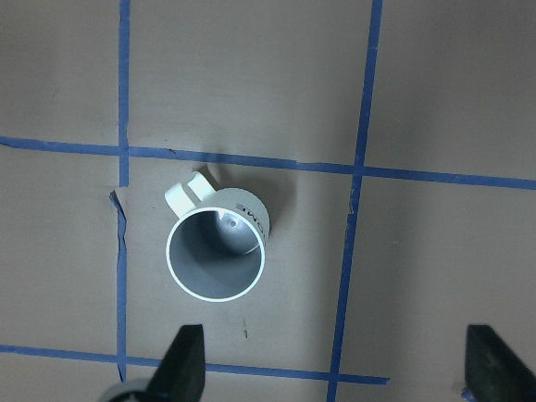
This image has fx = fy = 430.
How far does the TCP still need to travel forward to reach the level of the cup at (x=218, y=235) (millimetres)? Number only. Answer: 291
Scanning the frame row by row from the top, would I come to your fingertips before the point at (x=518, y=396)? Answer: yes
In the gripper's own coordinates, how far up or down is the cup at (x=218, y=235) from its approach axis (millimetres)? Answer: 33 down
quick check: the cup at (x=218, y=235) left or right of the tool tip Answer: left
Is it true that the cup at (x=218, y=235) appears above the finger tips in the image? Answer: yes
